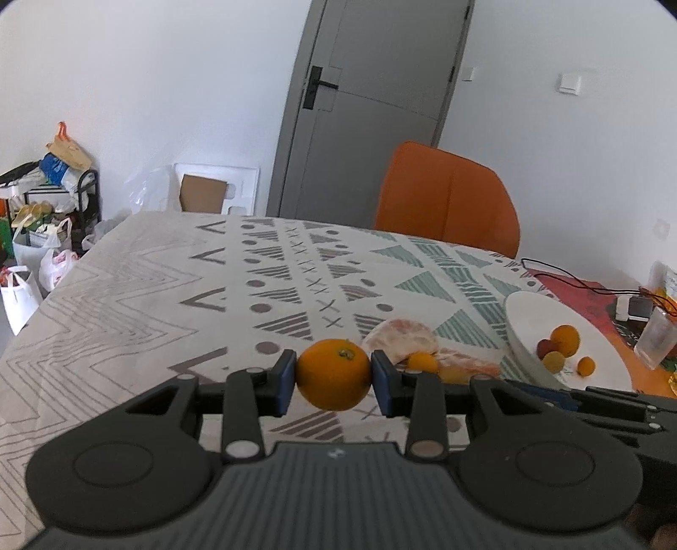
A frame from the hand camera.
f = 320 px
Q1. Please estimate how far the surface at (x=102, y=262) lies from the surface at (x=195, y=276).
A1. approx. 11.6 cm

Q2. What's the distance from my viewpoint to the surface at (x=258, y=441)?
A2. approx. 6.3 cm

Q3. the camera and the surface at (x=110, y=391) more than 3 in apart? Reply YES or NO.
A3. YES

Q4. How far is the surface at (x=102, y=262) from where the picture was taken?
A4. approx. 27.5 cm

